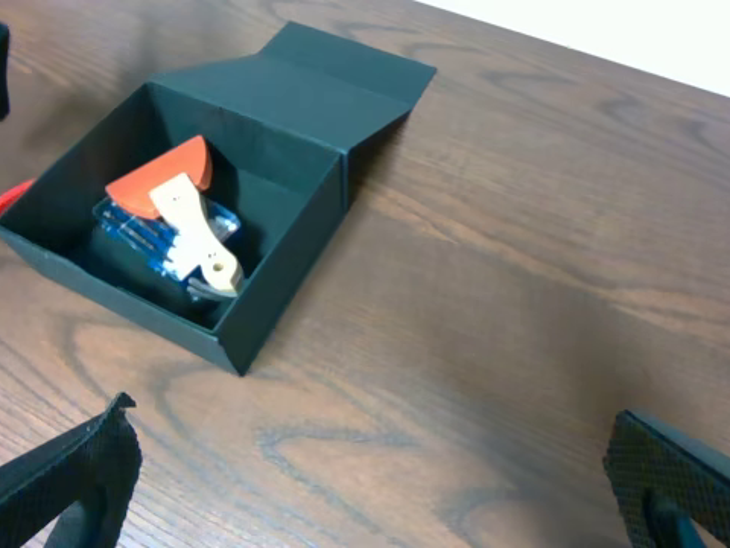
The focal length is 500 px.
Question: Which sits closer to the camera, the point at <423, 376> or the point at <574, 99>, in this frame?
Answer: point at <423, 376>

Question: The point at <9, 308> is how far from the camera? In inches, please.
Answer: 16.0

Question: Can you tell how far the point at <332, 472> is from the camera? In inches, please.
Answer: 13.8

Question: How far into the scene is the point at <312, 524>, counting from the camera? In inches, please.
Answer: 13.1

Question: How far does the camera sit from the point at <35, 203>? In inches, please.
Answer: 14.9

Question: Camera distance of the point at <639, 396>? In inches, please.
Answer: 15.2

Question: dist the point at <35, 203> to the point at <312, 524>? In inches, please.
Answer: 12.5

